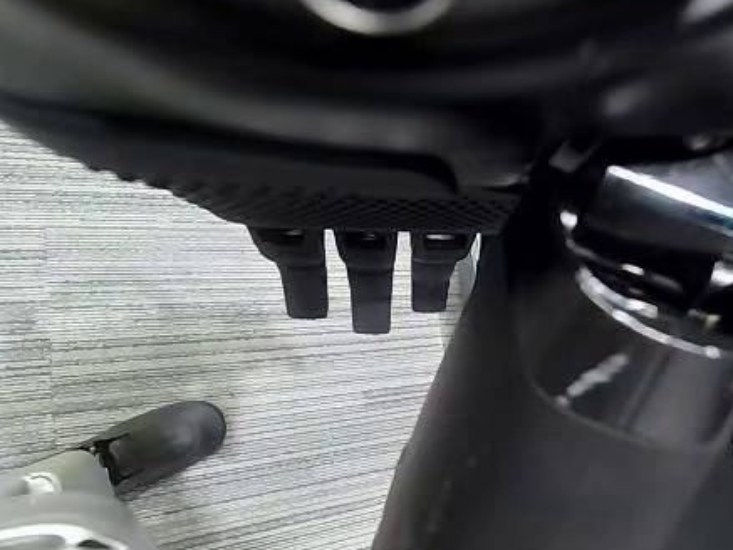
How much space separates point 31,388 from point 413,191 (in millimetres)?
596

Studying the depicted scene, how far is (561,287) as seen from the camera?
0.195ft

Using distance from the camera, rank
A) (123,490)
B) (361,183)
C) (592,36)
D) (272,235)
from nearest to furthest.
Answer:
(592,36) < (361,183) < (272,235) < (123,490)

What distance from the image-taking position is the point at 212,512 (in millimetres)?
561

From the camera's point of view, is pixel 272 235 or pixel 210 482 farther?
pixel 210 482

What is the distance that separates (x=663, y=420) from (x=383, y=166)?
0.045 metres

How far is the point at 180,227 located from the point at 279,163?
1.968 ft

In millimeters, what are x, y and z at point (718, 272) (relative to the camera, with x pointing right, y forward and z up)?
(45, 60, 0)

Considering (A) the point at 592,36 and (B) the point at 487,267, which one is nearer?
(A) the point at 592,36

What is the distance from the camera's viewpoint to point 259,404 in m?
0.604

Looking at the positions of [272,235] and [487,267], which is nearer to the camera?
[487,267]

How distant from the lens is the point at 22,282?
567 millimetres

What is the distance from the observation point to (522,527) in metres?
0.067

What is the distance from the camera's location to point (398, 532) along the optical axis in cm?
8.6

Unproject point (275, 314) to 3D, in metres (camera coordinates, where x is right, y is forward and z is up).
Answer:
(-0.108, 0.636, -0.050)

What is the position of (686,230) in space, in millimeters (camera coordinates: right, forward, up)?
(38, 58, 5)

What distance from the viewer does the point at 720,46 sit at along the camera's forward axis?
45 mm

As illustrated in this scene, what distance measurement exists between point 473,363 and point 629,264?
0.081 feet

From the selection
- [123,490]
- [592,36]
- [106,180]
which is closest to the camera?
[592,36]

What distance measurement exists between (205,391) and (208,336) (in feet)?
0.207

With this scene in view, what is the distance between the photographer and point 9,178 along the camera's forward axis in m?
0.588

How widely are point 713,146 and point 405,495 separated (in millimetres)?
69

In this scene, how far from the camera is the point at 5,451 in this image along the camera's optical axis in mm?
524
